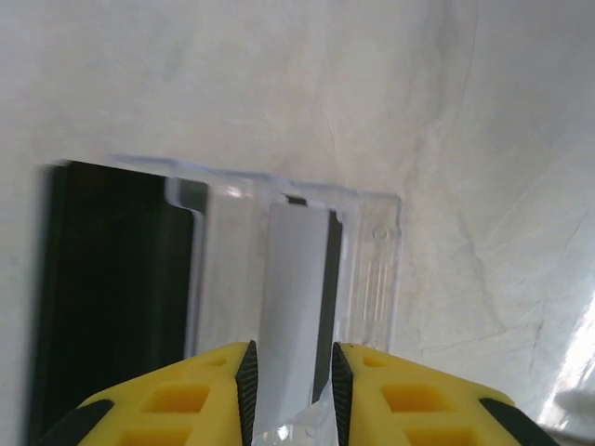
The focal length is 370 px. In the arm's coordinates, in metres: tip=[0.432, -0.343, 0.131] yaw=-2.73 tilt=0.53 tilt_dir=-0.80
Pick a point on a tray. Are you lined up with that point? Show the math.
Tray: at (372, 269)
Where the gripper would land: (326, 309)
Offset right in the picture ≈ 0.019 m
Offset up in the picture ≈ 0.014 m
Picture right, in the arm's axes = (cos(yaw), sin(yaw)) = (cos(-2.73), sin(-2.73)) = (-0.916, -0.400)
Picture up, in the arm's axes = (-sin(yaw), cos(yaw)) = (0.400, -0.916)
Move = offset right · picture right + offset up · picture up = 0.019 · (-0.916, -0.400) + 0.014 · (0.400, -0.916) = (-0.012, -0.020) m
Goal = tip + move = (0.432, -0.343) + (-0.012, -0.020) = (0.420, -0.363) m
Length of the move = √((-0.012)² + (-0.020)²) = 0.023 m
Lined up (within 0.02 m)? 0.023 ≥ 0.02, so no
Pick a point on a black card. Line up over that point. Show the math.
Black card: at (112, 288)
Where the gripper would land: (326, 309)
Offset right in the picture ≈ -0.058 m
Offset up in the picture ≈ 0.018 m
Picture right, in the arm's axes = (cos(yaw), sin(yaw)) = (cos(-2.73), sin(-2.73)) = (-0.916, -0.400)
Picture up, in the arm's axes = (-sin(yaw), cos(yaw)) = (0.400, -0.916)
Move = offset right · picture right + offset up · picture up = -0.058 · (-0.916, -0.400) + 0.018 · (0.400, -0.916) = (0.060, 0.007) m
Goal = tip + move = (0.432, -0.343) + (0.060, 0.007) = (0.492, -0.336) m
Length of the move = √(0.060² + 0.007²) = 0.060 m
Already lined up (within 0.02 m)? 0.060 ≥ 0.02, so no
